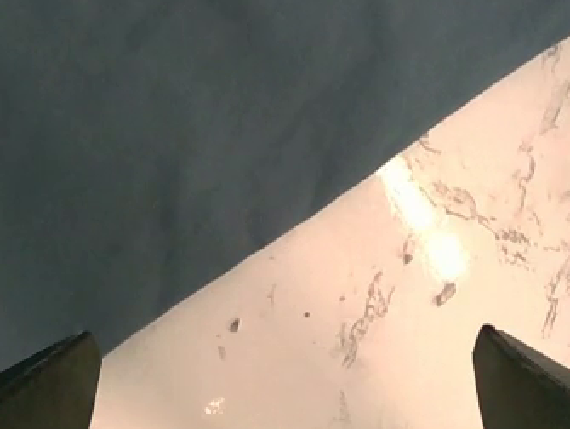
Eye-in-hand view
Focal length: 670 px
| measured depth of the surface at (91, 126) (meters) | 0.217 |
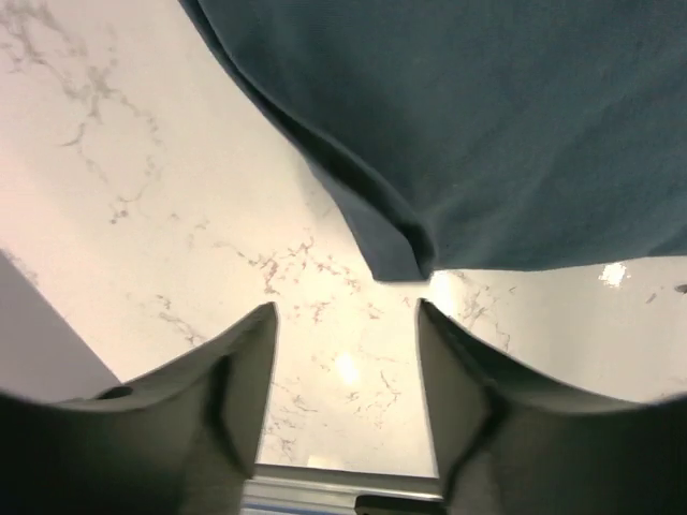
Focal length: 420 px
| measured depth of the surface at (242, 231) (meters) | 0.197 |
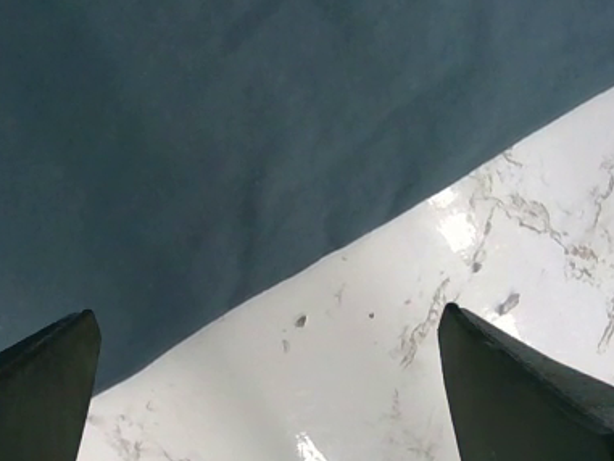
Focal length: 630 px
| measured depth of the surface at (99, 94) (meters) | 0.191 |
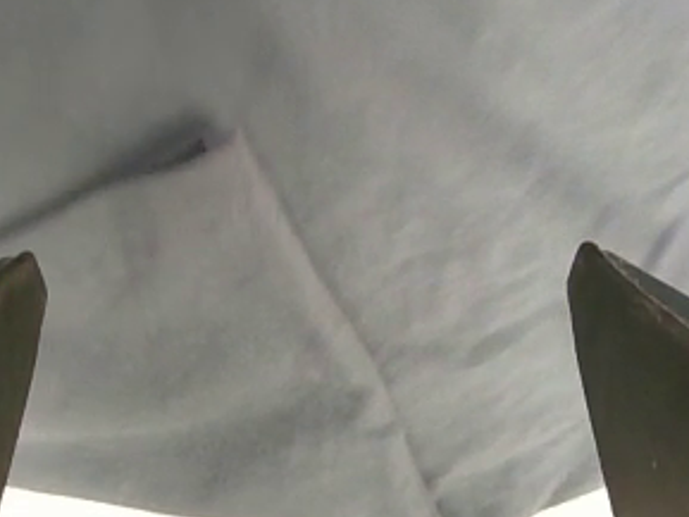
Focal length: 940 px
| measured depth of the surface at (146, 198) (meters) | 0.197 |
